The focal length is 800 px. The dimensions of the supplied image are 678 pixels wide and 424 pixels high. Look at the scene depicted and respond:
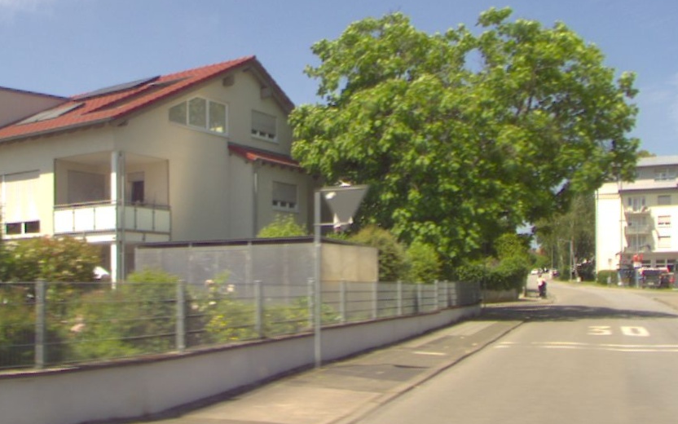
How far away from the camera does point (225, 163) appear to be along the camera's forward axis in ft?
101

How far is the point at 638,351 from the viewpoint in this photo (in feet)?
58.8

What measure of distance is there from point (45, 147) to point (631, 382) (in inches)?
837

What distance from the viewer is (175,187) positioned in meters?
28.2

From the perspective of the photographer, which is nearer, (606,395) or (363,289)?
(606,395)

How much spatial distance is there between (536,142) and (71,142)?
1613cm

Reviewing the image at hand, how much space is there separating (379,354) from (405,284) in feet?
27.3

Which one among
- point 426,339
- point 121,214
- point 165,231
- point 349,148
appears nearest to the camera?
point 426,339

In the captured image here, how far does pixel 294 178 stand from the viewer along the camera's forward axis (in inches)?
1316

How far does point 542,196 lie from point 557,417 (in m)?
28.6

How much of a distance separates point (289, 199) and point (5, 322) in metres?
24.1

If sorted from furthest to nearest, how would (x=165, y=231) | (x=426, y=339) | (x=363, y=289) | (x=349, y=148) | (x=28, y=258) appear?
(x=349, y=148)
(x=165, y=231)
(x=426, y=339)
(x=363, y=289)
(x=28, y=258)

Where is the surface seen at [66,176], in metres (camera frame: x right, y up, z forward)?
(-9.64, 1.27, 27.44)

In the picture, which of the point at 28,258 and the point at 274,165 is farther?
the point at 274,165

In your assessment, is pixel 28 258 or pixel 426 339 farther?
pixel 426 339

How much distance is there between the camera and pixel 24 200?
91.4 feet

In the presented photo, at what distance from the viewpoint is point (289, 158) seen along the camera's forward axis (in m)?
35.1

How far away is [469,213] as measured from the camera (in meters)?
29.5

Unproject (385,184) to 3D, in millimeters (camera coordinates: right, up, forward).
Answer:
(1720, 1014, 32621)

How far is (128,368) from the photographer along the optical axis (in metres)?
8.59

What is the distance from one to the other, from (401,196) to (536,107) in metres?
5.78

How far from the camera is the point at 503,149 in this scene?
28131mm

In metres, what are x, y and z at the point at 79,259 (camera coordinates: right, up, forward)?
(-3.83, -0.65, 11.39)
